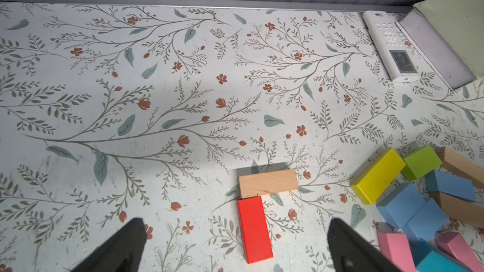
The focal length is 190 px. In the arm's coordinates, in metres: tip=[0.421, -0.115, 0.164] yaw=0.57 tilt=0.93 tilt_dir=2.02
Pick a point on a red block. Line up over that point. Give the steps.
Red block: at (254, 229)
Spot straight below the gripper: (214, 220)
Gap right in the picture ≈ 0.044 m
Gap up in the picture ≈ -0.008 m
Picture right, in the arm's axes = (cos(yaw), sin(yaw)) = (cos(0.57), sin(0.57)) = (0.842, 0.540)
Picture up, in the arm's axes = (-sin(yaw), cos(yaw)) = (-0.540, 0.842)
Move = gap right × picture right + gap up × picture up = 0.044 × (0.842, 0.540) + (-0.008) × (-0.540, 0.842) = (0.041, 0.017) m
Goal = tip + move = (0.421, -0.115) + (0.041, 0.017) = (0.462, -0.098) m
Length of the move = √(0.041² + 0.017²) = 0.044 m
Lined up before moving (within 0.02 m)? 0.044 ≥ 0.02, so no
